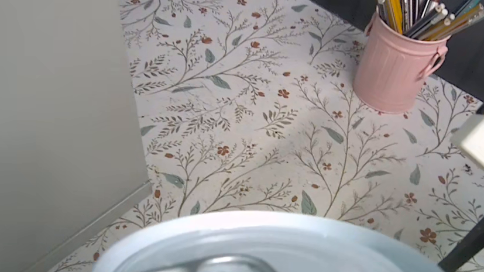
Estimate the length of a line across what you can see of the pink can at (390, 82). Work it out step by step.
True size ≈ 10.6 cm
Endpoints: (381, 111), (407, 37)
Size in the image = √((407 - 381)² + (111 - 37)²) = 78 px
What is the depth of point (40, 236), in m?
0.34
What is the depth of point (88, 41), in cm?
26.5
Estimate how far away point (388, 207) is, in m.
0.45
